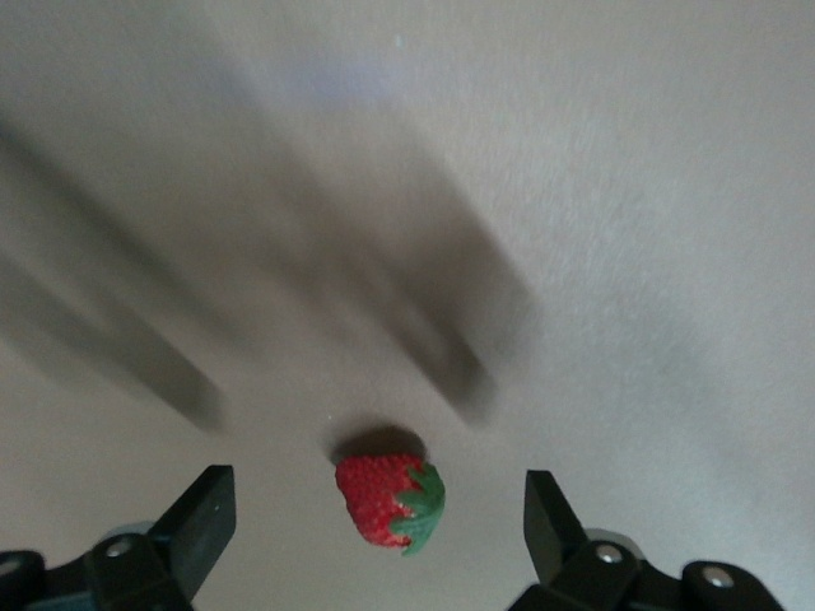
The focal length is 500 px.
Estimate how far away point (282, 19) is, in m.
0.114
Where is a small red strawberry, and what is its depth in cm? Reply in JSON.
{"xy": [395, 490], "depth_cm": 16.3}
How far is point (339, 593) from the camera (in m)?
0.215
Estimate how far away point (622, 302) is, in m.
0.153
